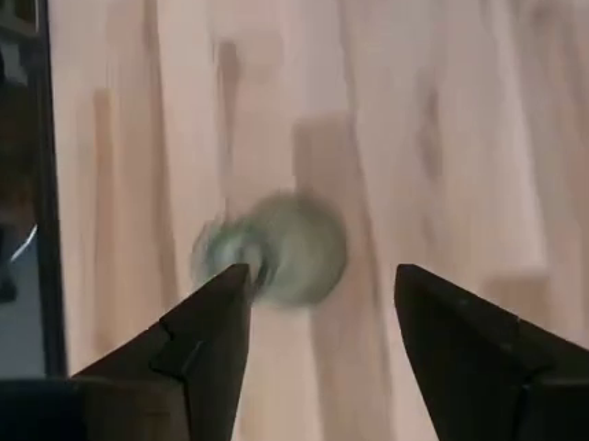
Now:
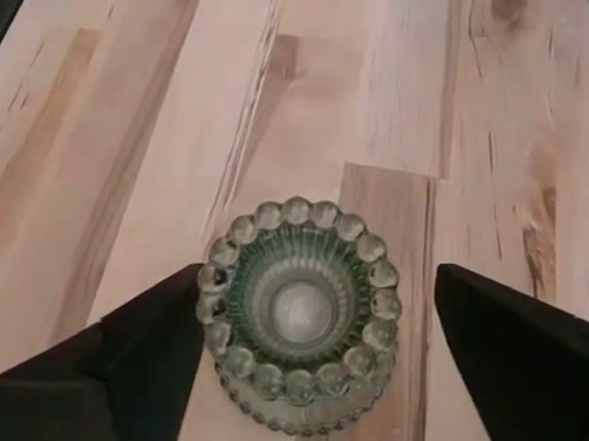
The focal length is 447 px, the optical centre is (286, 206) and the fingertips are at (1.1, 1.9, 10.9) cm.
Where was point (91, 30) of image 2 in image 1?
[102, 88]
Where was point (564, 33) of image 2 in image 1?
out of view
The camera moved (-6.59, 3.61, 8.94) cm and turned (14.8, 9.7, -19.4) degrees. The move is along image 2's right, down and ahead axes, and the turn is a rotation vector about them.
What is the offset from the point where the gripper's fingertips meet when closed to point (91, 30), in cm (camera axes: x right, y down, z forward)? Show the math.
In image 1: (102, 88)
Lens distortion: small
Corrected for the turn = (102, 88) rotated by (-14.8, -9.7, 19.4) degrees = (53, 132)
Shift in y = 132 − 30 = 102 px
Pixels from centre = 132 − 206 = -74 px
Depth = (focal length × move down − pixels from centre × move ahead) / shift = (447 × 3.61 − (-74) × 8.94) / 102 = (1613.67 − (-661.56)) / 102 = 2275.23 / 102 = 22.3 cm
Right of the camera ≈ -9.9 cm
Down from the camera ≈ -8.8 cm
Offset = (right, down, depth) − fingertips = (-9.9, -8.8, 22.3) − (1.1, 1.9, 10.9) = (-11.0, -10.7, 11.4) cm
Between the fingers? no
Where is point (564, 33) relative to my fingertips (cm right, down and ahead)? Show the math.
In image 1: out of view, so can't triangulate
Depth by eye ≈ 21.4 cm
Right of the camera ≈ 13.5 cm
Down from the camera ≈ -8.4 cm
Offset = (right, down, depth) − fingertips = (13.5, -8.4, 21.4) − (1.1, 1.9, 10.9) = (12.4, -10.3, 10.5) cm
Between the fingers? no
